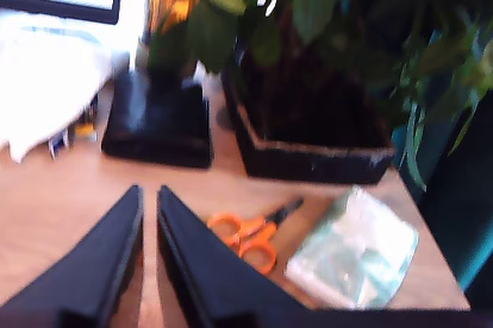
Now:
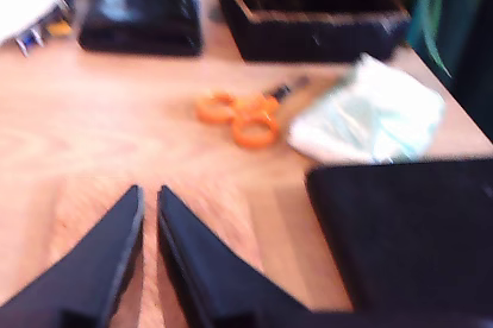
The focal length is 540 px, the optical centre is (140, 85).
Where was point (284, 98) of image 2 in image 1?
[281, 222]
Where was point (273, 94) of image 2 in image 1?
[272, 218]
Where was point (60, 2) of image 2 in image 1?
[86, 109]
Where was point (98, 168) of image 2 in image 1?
hidden
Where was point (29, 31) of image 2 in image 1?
[59, 135]
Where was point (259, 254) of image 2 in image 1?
out of view
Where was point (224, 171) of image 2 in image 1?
hidden
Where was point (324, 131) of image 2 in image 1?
[316, 271]
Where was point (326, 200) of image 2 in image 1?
out of view
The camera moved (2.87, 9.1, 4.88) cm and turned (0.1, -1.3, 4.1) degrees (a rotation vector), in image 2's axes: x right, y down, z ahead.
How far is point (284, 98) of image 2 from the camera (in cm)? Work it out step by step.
Same point in image 1: (281, 222)
Lens distortion: small
With the camera's turn undone = (281, 222) rotated by (-0.1, 1.3, -4.1) degrees = (304, 213)
Disparity in y = 213 - 98 = 115 px
Pixels from centre = 213 - 85 = 128 px
Depth = (focal length · move down - pixels from centre · move ahead) / disparity = (540 · 9.1 - 128 · 4.88) / 115 = (4914 - 624.64) / 115 = 4289.36 / 115 = 37.3 cm
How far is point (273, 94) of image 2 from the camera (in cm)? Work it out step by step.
Same point in image 1: (272, 218)
Lens distortion: small
With the camera's turn undone = (272, 218) rotated by (-0.1, 1.3, -4.1) degrees = (294, 210)
Disparity in y = 210 - 94 = 116 px
Pixels from centre = 210 - 85 = 125 px
Depth = (focal length · move down - pixels from centre · move ahead) / disparity = (540 · 9.1 - 125 · 4.88) / 116 = (4914 - 610) / 116 = 4304 / 116 = 37.1 cm
